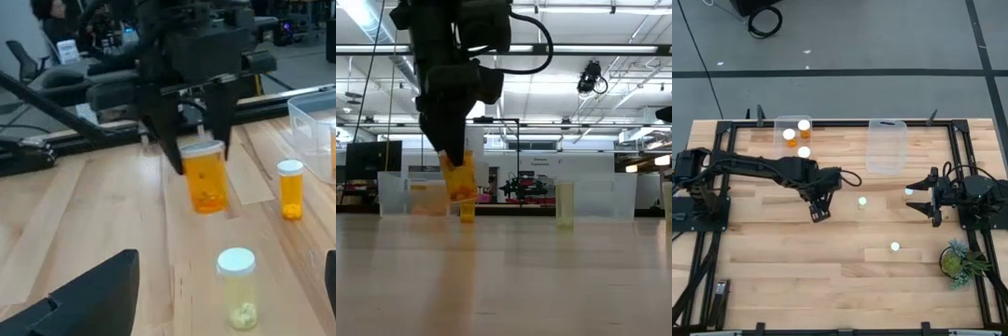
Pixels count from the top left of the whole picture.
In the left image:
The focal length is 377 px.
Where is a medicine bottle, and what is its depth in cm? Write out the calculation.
Location: (205, 177)
Edge pixels: (201, 138), (206, 213)
Apparent size = sqrt((206 - 201)^2 + (213 - 138)^2) = 75 px
Physical size ≈ 7.7 cm
Depth = focal length * physical size / apparent size = 377 * 7.7 / 75 = 38.7 cm
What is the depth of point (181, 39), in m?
0.281
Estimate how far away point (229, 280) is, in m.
0.275
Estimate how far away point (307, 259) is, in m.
0.353
